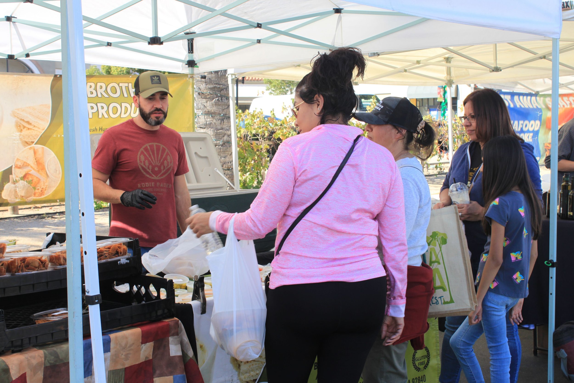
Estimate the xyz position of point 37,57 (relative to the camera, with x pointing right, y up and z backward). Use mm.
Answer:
(-2527, 1360, -4727)

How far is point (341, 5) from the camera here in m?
3.79

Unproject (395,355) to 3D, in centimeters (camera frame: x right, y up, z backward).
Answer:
(43, -65, -185)

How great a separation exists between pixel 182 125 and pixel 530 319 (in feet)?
12.3

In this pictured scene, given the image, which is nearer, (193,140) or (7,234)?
(193,140)

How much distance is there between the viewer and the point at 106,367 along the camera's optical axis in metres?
1.57

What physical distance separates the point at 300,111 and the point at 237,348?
0.85 meters

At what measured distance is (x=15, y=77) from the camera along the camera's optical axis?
180 inches

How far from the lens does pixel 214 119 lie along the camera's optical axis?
5.60m

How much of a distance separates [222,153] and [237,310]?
424 centimetres

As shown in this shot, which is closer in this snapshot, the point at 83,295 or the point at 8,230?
the point at 83,295

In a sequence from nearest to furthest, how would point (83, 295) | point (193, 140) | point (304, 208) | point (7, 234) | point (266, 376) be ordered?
1. point (304, 208)
2. point (83, 295)
3. point (266, 376)
4. point (193, 140)
5. point (7, 234)

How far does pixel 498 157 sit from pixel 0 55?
177 inches

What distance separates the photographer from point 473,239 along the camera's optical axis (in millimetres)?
2771

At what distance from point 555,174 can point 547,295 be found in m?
1.12

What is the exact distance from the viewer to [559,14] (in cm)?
222

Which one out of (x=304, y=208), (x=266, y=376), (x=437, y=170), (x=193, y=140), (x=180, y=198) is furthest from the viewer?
(x=437, y=170)

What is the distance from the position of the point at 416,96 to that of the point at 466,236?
81.2 ft

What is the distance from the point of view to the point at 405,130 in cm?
199

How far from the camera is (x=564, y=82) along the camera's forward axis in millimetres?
8961

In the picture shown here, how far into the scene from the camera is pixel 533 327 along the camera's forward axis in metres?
3.37

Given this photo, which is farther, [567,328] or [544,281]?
[544,281]

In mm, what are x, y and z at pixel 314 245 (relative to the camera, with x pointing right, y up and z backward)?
(85, -166, -1429)
